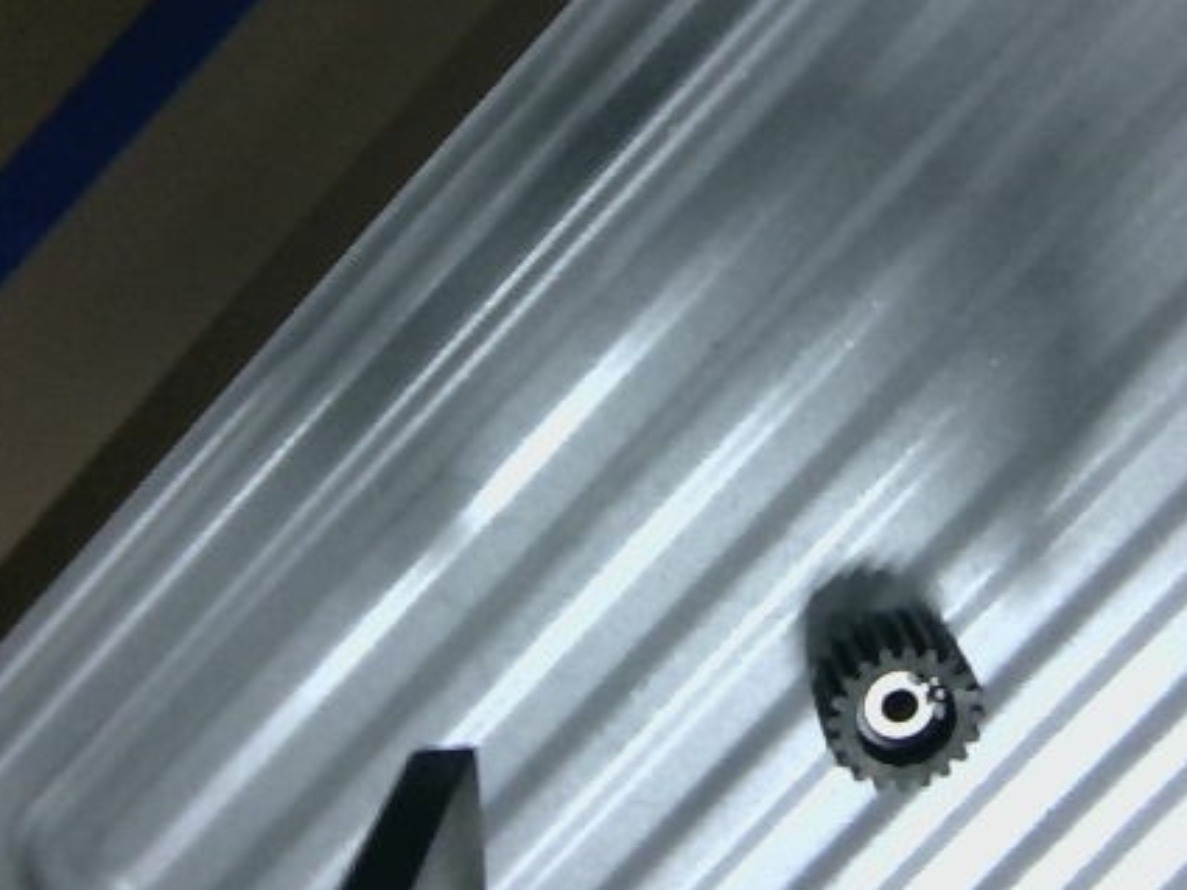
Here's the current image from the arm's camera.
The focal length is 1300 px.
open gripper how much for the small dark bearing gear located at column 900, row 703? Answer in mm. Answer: 21 mm
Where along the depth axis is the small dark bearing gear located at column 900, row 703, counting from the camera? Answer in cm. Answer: 17.3 cm
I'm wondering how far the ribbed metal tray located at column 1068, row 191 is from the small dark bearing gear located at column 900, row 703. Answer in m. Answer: 0.072 m
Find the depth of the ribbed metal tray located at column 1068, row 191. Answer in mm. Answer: 173 mm
